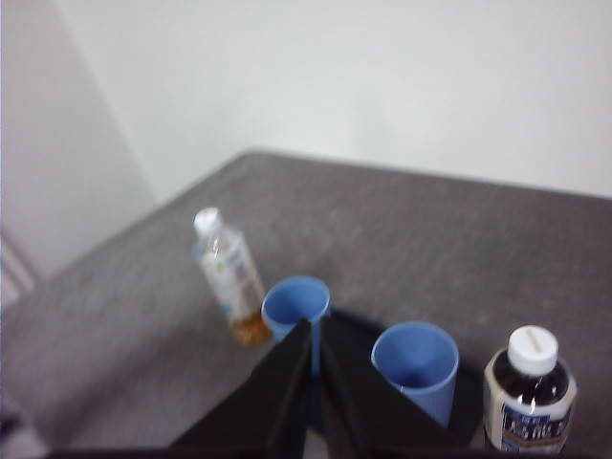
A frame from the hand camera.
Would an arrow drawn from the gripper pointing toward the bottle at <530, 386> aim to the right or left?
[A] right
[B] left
[A]
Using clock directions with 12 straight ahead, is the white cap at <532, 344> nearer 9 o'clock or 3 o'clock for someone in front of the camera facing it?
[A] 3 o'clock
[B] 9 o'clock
[B]
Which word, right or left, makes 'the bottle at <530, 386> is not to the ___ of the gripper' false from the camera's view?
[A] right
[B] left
[A]
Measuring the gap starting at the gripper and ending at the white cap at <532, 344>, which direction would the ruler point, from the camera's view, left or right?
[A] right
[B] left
[A]
